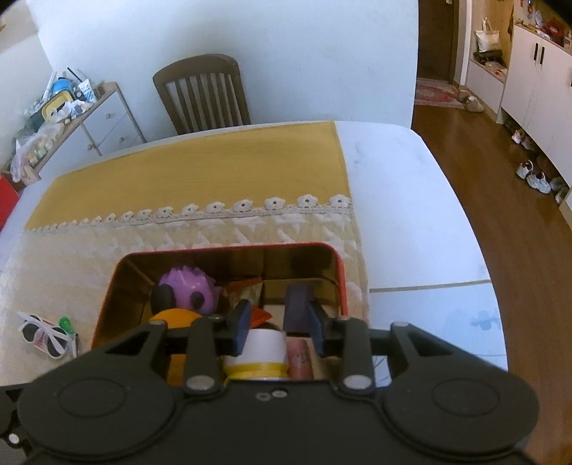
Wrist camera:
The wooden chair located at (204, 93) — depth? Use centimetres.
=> around 92.6 centimetres
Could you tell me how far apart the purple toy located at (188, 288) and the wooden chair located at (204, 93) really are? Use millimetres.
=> around 1014 millimetres
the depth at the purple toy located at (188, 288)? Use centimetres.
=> around 18.1 centimetres
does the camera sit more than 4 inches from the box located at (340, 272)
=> yes
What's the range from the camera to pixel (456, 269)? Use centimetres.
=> around 21.2 centimetres
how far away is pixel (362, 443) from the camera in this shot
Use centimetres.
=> around 3.8 centimetres
